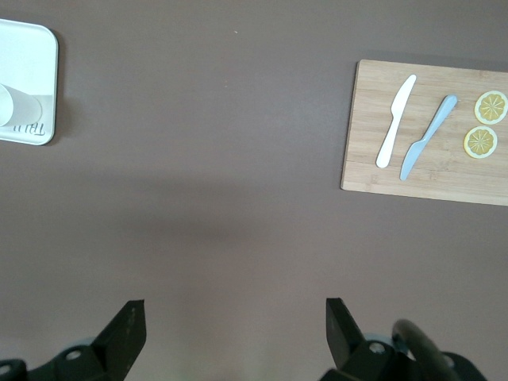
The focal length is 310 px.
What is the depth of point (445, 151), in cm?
56.5
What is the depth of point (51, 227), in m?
0.630
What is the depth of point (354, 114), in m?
0.563
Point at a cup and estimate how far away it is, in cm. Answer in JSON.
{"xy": [20, 107], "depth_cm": 55.9}
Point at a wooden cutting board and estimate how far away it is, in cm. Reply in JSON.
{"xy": [445, 174], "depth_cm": 57.2}
